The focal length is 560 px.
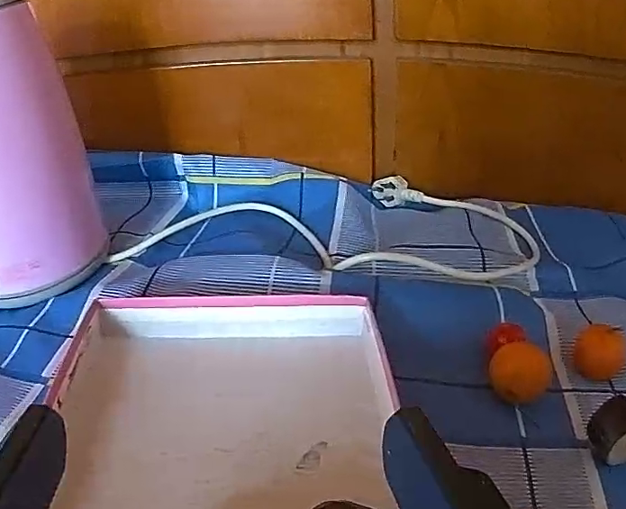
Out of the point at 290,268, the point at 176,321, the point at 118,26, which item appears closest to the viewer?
the point at 176,321

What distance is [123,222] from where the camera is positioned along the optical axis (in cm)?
50.5

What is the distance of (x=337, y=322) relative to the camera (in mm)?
359

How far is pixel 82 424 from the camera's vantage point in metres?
0.28

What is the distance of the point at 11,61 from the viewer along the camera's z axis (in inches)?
12.84

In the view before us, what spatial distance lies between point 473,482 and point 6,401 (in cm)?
30.1

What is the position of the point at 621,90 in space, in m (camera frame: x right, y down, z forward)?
(0.324, -0.166, 0.491)

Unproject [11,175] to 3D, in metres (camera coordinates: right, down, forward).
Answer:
(-0.212, -0.058, 0.348)

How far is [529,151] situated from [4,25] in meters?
0.49

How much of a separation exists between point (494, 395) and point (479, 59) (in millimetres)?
327

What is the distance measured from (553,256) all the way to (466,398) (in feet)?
0.68

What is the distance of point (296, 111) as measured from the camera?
1.746ft

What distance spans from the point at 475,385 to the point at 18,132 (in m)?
0.35

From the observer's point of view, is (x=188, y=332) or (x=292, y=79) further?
(x=292, y=79)

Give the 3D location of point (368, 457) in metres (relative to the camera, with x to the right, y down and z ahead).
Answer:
(0.032, 0.105, 0.276)

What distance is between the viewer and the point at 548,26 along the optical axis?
18.46 inches

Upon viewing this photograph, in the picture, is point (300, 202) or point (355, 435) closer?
point (355, 435)

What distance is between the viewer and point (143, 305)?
35.1 cm

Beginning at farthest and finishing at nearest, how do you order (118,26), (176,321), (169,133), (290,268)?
(169,133) > (118,26) > (290,268) > (176,321)

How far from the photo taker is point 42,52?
1.166ft

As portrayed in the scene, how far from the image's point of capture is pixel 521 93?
0.51 metres

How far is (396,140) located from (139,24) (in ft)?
0.92

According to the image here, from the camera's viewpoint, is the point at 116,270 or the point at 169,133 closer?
the point at 116,270
